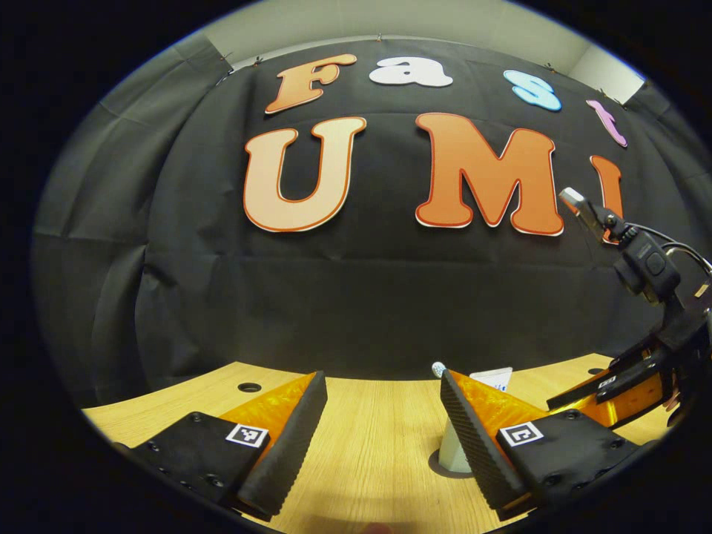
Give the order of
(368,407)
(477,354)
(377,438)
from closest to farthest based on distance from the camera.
(377,438) → (368,407) → (477,354)

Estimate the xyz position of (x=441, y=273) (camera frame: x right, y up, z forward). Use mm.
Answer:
(179, -15, 473)

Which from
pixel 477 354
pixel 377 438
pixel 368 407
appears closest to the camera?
pixel 377 438

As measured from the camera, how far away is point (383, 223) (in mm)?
472

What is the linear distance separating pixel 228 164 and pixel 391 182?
436mm

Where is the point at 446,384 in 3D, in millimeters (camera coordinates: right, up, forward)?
(51, -78, 116)

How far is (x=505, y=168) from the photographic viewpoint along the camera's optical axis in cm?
42.3

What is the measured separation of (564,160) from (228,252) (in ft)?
3.06

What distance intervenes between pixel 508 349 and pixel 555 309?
7.12 inches

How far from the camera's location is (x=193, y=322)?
0.52 metres

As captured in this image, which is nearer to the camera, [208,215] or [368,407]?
[368,407]

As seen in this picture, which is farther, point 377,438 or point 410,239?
point 410,239

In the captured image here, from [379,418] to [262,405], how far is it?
0.38m

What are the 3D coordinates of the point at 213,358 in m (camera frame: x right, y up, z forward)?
(-0.425, -0.295, 0.557)

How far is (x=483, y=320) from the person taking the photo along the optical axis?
1.561ft

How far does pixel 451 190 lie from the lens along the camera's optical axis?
44.6cm

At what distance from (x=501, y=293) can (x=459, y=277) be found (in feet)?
0.39

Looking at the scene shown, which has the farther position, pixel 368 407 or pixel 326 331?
pixel 326 331

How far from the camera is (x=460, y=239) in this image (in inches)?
18.09

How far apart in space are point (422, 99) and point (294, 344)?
0.76 meters

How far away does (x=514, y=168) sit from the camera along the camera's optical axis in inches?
16.51

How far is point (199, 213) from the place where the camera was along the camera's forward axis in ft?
1.60

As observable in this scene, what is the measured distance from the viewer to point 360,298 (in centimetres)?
49.8
